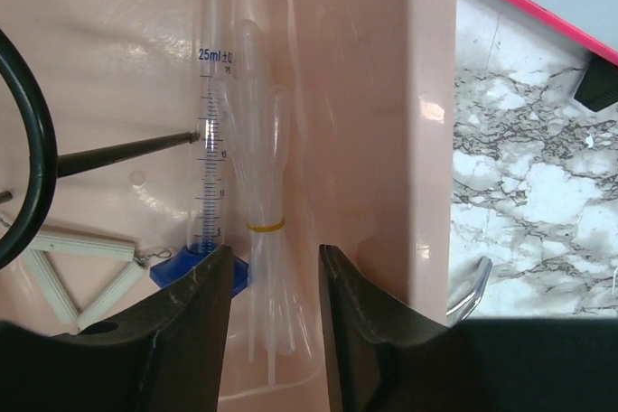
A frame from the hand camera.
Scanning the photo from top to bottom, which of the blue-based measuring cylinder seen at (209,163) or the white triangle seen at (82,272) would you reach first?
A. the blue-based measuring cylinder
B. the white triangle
A
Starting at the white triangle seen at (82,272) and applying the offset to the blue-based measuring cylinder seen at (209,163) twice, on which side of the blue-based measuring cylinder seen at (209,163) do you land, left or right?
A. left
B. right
B
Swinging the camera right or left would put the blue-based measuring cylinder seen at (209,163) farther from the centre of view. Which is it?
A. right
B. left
A
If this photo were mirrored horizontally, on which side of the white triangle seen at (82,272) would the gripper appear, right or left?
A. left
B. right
A
